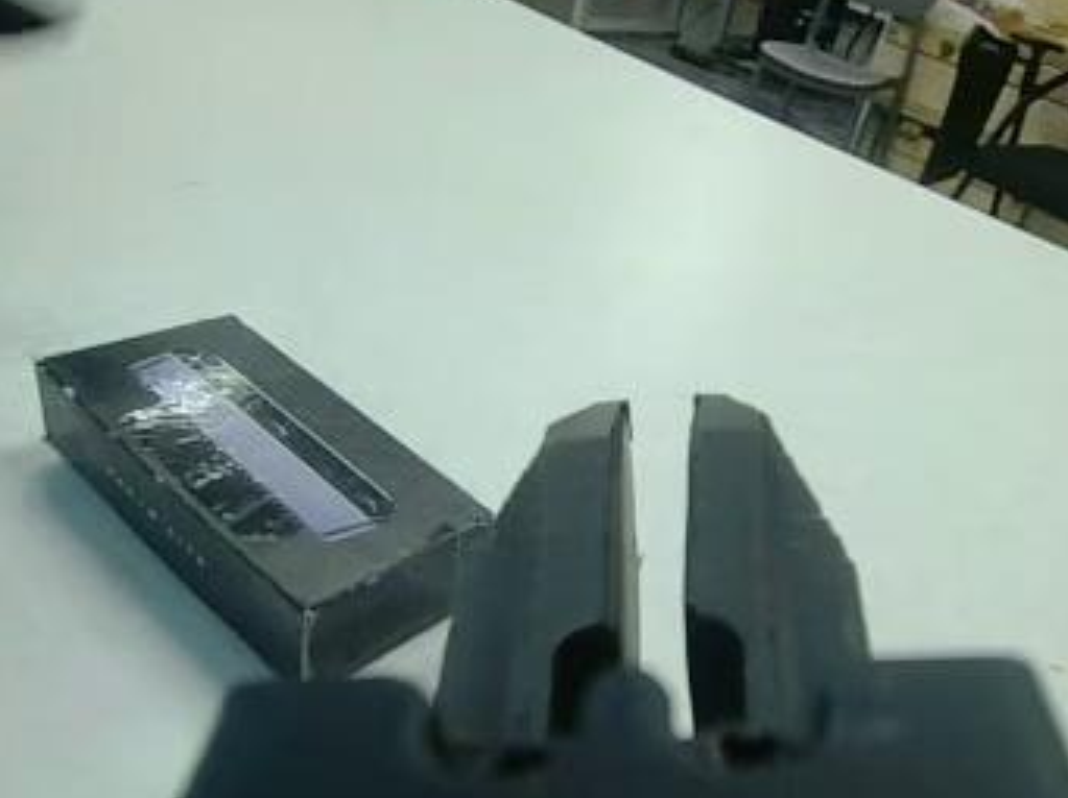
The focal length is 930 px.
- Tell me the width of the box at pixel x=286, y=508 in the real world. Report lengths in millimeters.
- 63 millimeters
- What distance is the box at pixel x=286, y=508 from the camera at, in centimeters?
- 22.1 centimeters
